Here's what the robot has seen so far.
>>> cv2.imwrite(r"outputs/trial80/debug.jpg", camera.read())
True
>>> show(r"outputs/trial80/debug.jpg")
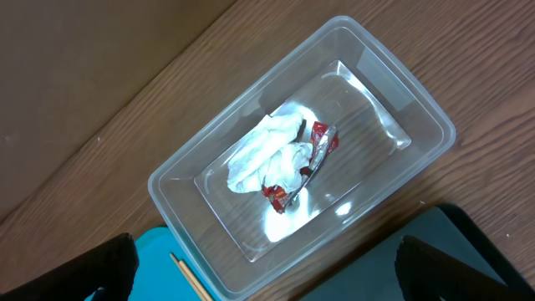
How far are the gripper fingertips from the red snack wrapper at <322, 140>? 29 cm.
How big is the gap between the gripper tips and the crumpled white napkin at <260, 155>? 28 cm.
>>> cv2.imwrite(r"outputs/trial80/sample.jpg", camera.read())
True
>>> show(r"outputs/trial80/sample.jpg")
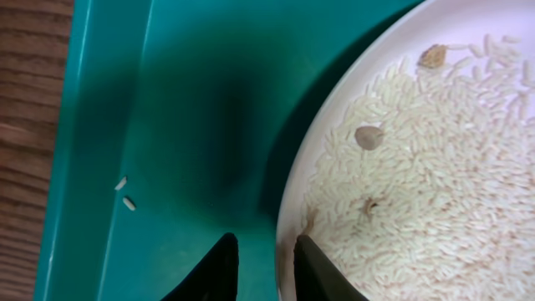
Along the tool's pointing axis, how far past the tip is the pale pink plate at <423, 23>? 3 cm.
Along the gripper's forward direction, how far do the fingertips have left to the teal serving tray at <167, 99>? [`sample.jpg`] 3 cm.
